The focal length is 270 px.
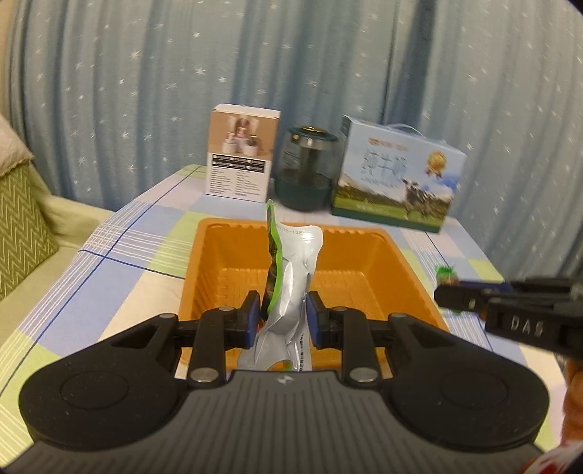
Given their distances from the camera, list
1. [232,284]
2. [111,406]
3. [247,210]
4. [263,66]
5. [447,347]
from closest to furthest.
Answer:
[111,406]
[447,347]
[232,284]
[247,210]
[263,66]

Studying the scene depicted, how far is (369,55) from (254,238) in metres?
0.520

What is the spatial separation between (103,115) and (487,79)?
4.089 feet

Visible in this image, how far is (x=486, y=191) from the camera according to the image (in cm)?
70.2

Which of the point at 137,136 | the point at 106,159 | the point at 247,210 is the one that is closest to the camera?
the point at 247,210

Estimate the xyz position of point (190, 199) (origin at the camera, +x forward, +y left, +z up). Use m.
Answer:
(0.538, 0.195, 0.065)

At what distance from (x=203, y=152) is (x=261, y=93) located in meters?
0.244

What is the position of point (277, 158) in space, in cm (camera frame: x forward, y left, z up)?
(54.8, 1.4, 14.8)

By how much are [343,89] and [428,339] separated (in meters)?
0.657

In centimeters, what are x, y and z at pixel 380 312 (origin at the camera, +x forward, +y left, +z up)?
(34.1, -13.0, -11.0)

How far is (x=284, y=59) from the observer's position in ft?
2.029

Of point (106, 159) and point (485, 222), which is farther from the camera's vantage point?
point (106, 159)

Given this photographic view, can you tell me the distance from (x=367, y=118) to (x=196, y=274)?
549 millimetres

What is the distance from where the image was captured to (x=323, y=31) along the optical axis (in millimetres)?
606

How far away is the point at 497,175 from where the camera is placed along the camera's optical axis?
665 millimetres

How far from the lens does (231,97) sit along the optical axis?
0.666 m

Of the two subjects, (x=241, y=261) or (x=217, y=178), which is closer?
(x=241, y=261)

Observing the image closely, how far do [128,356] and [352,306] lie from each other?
1.055 feet

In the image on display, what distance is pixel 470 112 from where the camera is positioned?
1.950ft

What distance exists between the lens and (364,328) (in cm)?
8.5

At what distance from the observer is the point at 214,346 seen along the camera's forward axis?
7.3cm

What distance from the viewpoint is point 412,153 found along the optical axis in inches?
19.54

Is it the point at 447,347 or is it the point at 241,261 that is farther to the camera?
the point at 241,261
